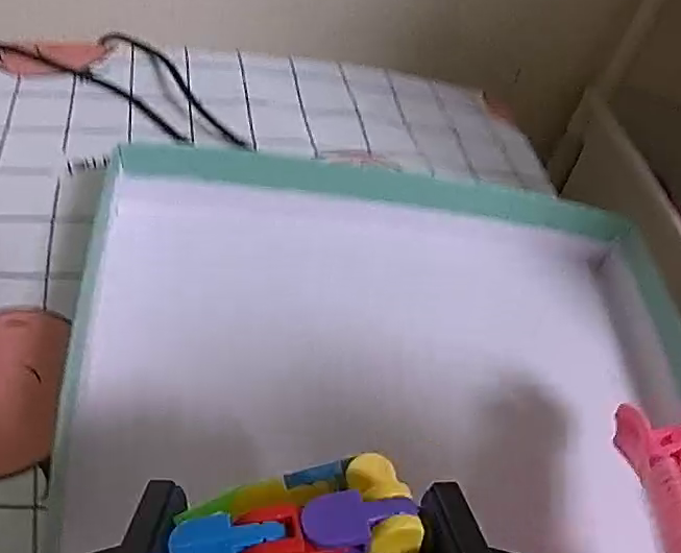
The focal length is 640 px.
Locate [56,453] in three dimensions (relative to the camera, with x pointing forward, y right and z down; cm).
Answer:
(15.7, -7.7, 4.7)

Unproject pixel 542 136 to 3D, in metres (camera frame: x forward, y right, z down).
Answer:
(0.482, 0.160, -0.112)

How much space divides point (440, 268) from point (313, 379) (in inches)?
3.22

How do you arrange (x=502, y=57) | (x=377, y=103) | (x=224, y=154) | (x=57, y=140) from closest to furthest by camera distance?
1. (x=224, y=154)
2. (x=57, y=140)
3. (x=377, y=103)
4. (x=502, y=57)

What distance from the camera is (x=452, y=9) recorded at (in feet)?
1.284

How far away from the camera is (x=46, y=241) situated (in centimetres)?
22.7

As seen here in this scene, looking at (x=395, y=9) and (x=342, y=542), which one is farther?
(x=395, y=9)

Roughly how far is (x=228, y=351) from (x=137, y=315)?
34mm

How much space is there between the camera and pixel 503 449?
0.714ft

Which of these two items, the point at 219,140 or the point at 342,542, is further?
the point at 219,140

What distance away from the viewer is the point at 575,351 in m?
0.260

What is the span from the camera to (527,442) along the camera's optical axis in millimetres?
222

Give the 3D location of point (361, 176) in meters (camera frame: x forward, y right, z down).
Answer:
(0.247, 0.008, -0.039)

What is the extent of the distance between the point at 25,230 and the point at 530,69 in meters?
0.357

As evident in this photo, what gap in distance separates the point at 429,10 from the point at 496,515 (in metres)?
0.315

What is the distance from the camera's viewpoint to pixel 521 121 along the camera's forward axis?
1.536ft

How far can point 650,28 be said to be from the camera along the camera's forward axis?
1.281 feet

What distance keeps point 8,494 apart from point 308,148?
8.19 inches

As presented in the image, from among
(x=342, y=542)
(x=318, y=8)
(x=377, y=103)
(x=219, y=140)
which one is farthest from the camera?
(x=318, y=8)

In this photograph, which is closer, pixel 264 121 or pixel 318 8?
pixel 264 121

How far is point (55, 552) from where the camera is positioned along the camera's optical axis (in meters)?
0.149

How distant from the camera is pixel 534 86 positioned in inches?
17.54

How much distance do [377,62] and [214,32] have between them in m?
0.109
